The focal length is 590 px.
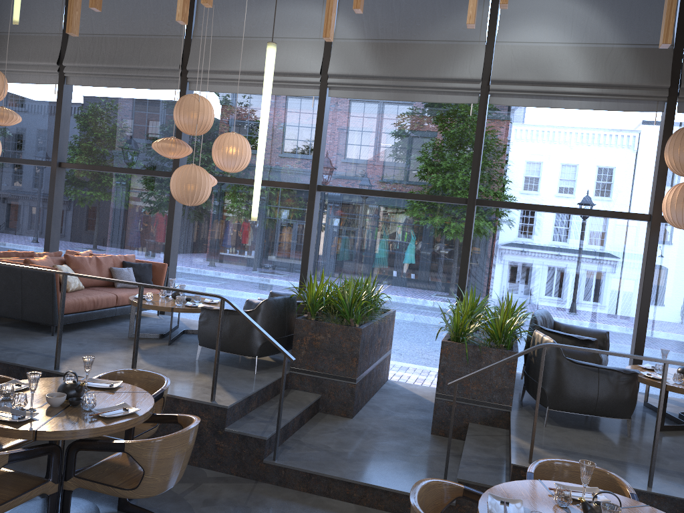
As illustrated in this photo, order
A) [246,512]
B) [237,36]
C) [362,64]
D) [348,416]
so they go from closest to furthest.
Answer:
[246,512] < [348,416] < [362,64] < [237,36]

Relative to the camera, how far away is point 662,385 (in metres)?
3.89

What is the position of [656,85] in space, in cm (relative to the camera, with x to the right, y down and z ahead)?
(353, -192, 666)

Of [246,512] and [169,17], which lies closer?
[246,512]

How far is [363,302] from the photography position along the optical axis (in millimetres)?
5935

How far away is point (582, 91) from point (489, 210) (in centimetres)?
1484

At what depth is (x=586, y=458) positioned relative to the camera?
4351 millimetres

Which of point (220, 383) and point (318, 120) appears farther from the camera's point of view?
point (318, 120)

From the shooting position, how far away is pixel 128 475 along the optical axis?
351cm

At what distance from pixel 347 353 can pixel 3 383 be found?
2951 mm

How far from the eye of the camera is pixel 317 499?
173 inches

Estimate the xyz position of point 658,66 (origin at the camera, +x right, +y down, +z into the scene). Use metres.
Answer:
(3.58, -2.15, 6.69)

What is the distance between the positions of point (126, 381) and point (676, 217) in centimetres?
522

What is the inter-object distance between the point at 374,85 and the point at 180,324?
13.2 feet

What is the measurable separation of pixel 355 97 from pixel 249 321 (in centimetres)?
409

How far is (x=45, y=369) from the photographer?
5125 mm

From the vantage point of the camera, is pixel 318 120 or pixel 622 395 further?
pixel 318 120

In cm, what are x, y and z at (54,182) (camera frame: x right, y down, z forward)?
(-433, -112, 892)

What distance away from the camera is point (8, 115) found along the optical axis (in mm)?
7858

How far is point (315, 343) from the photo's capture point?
592 centimetres

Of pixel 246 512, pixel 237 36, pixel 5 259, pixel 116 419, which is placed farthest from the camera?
pixel 237 36

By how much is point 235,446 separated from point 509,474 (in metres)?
2.09

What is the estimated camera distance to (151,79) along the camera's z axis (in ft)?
27.9
